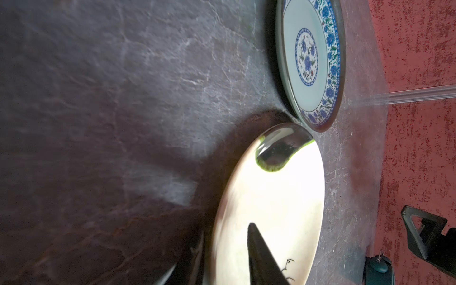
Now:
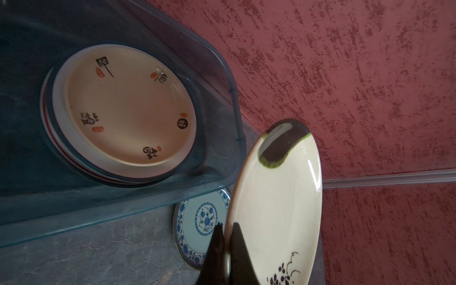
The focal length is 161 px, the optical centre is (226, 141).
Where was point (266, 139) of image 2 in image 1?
moved
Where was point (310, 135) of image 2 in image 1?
moved
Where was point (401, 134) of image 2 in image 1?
out of view
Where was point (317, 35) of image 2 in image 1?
out of view
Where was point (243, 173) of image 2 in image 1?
moved
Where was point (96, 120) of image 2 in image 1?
out of view
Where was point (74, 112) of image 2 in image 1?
out of view
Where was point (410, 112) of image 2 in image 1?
out of view
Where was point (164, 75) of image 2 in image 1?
out of view
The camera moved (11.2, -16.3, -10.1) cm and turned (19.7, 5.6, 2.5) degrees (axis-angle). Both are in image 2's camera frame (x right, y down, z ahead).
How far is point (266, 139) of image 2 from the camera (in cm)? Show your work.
In image 1: it moved, so can't triangulate
Estimated depth ≈ 10.6 cm
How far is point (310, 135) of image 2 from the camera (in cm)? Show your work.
In image 1: it moved, so can't triangulate
Estimated depth ≈ 15.4 cm
